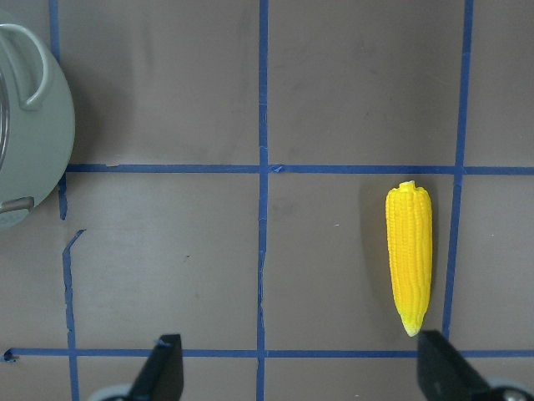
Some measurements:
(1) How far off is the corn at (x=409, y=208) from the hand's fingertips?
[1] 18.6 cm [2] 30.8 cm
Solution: 2
